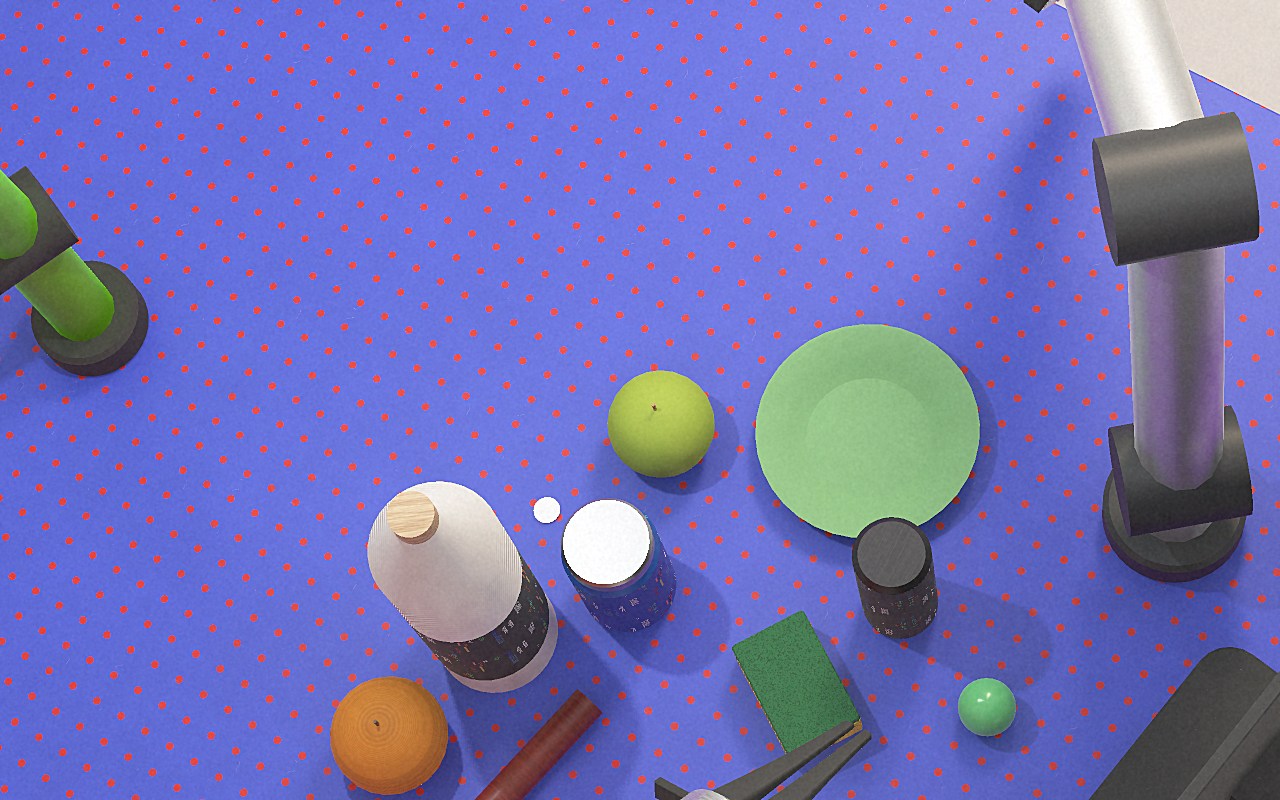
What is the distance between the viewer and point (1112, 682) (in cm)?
207.8

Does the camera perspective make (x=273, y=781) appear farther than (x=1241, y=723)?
Yes

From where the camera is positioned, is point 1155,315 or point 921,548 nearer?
point 1155,315

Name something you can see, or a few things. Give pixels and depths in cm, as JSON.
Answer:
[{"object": "coin", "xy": [547, 510], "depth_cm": 216.6}, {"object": "bottle", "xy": [463, 586], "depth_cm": 190.2}]

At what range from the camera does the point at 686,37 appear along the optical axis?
227.0 centimetres

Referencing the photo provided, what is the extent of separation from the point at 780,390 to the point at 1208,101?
15.06 inches

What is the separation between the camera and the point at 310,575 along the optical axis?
7.140 feet

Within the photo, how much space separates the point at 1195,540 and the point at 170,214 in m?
0.803

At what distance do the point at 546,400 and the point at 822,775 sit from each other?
54.4cm

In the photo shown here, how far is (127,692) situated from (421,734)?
0.244m

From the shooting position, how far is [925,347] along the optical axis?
2148 mm

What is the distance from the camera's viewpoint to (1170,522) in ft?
6.518

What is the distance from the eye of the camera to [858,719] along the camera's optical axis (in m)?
2.055

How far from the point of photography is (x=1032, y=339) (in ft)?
7.093

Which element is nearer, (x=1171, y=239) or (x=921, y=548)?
(x=1171, y=239)

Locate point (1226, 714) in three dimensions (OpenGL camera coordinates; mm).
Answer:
(400, -215, -2051)

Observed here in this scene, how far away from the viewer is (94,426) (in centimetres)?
223.4

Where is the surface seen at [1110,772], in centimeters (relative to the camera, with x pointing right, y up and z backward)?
(32.1, -25.4, -205.1)
